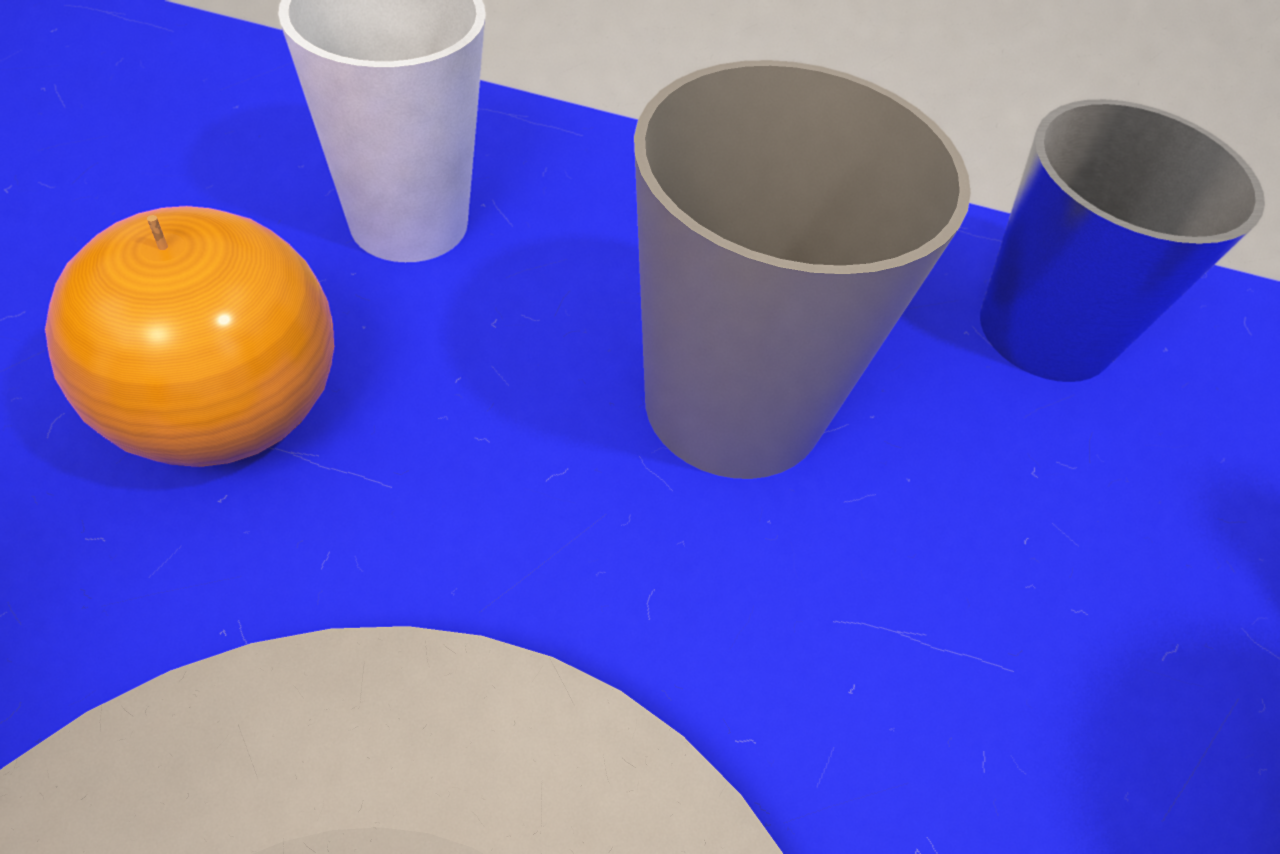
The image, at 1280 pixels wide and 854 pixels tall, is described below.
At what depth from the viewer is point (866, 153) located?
0.30 meters

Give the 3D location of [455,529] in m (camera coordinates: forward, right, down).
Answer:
(0.304, -0.058, 0.032)

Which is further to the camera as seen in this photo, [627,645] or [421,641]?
[627,645]

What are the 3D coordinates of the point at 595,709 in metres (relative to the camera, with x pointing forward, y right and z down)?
(0.259, -0.012, 0.076)

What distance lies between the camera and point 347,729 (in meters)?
0.25

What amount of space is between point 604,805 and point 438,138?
220 mm

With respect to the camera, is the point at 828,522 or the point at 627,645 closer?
the point at 627,645

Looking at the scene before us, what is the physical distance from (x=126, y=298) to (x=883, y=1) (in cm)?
190.3

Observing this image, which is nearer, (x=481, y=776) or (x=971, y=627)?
(x=481, y=776)

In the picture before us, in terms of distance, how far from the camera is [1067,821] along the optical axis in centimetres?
26.6

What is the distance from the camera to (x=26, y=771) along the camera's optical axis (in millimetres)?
235

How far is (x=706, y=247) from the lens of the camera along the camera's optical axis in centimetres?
24.0

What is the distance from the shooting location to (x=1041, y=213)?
12.73 inches

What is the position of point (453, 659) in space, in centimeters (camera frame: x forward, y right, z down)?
(26.3, -5.1, 6.3)

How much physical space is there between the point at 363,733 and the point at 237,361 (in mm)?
106

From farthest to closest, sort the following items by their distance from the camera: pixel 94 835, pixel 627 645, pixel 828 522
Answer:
pixel 828 522 → pixel 627 645 → pixel 94 835

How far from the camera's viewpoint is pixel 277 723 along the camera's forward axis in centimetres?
25.0

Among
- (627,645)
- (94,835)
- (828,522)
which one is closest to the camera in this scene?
(94,835)

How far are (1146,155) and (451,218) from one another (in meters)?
0.26

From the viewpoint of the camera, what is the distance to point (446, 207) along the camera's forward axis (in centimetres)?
35.9

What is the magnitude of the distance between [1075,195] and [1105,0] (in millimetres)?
2009

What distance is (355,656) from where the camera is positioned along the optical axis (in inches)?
10.28

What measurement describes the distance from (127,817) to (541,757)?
3.95 inches
